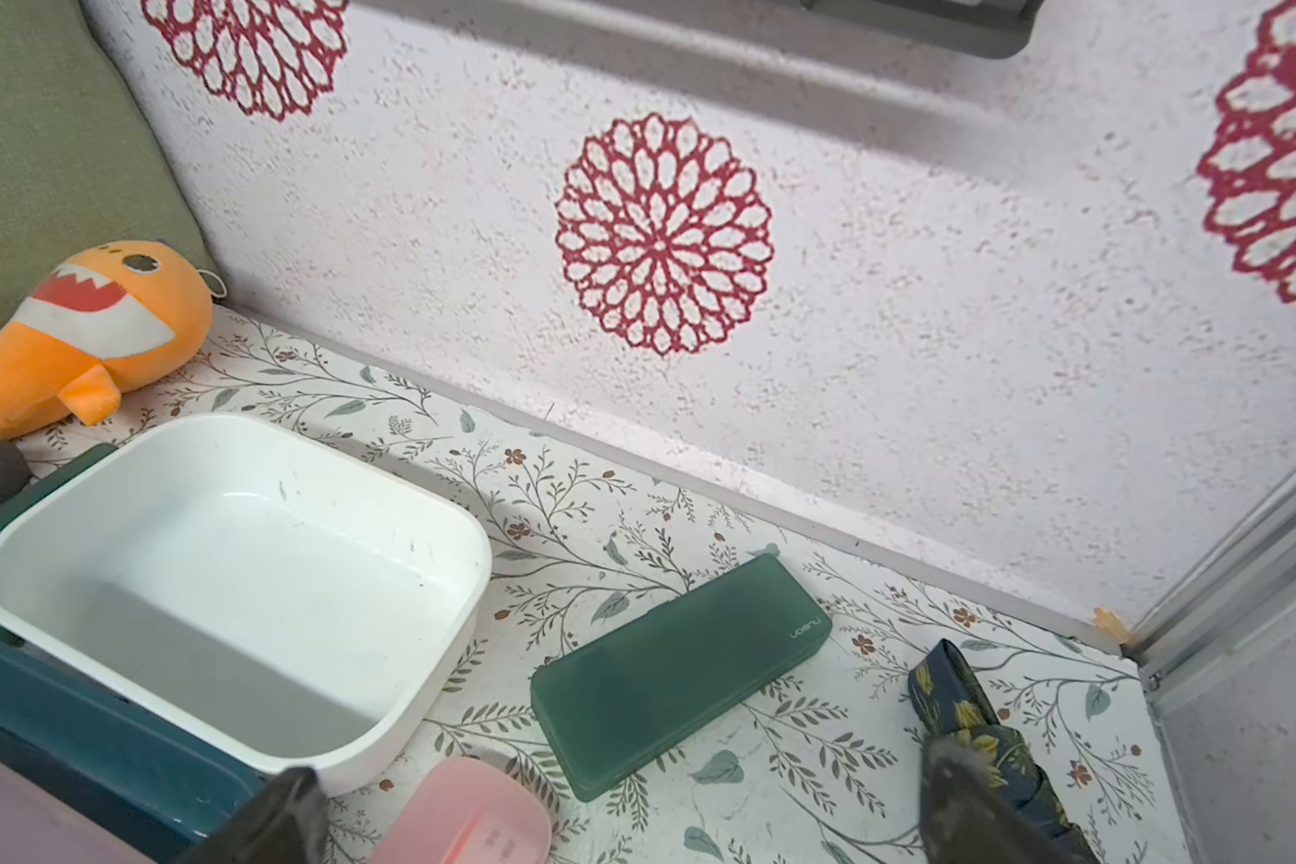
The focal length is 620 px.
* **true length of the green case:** 20 centimetres.
